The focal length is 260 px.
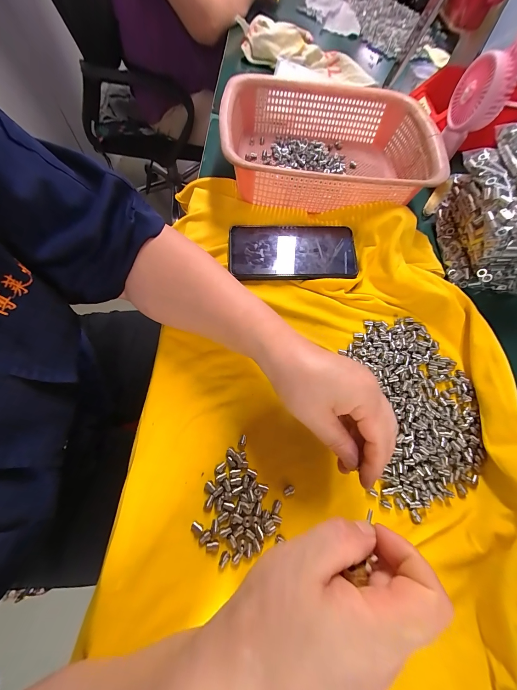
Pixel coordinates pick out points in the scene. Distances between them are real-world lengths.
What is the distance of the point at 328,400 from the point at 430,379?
0.597 ft

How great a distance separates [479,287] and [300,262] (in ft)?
0.83

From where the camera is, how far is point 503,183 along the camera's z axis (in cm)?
28.1

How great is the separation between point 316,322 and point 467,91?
377 millimetres

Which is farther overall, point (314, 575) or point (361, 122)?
point (361, 122)

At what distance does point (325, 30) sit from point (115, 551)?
1161mm

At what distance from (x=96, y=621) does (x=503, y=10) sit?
92.4cm

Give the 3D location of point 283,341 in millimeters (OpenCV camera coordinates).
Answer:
(20, -3, 200)

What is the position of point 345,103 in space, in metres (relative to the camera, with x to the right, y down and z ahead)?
(0.136, -0.380, 0.402)

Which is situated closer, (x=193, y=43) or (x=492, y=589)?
(x=492, y=589)

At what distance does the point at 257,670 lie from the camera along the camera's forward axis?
11.3cm

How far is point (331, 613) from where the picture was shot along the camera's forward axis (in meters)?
0.12

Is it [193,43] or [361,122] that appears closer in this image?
[361,122]

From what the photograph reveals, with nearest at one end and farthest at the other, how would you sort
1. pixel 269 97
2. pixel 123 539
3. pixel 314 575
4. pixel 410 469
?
pixel 314 575, pixel 123 539, pixel 410 469, pixel 269 97

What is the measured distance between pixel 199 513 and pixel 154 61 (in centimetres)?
110.1

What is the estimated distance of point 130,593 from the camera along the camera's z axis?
0.641 feet

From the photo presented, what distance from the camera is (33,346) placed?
0.632 ft

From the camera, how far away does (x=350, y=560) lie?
0.13 metres

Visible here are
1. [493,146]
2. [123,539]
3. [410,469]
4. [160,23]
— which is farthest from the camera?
[160,23]

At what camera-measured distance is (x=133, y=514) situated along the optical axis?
0.723 feet

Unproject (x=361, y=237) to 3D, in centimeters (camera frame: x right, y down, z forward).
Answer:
(13.6, -14.1, 33.7)

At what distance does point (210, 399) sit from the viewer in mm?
259

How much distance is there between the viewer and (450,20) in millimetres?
410
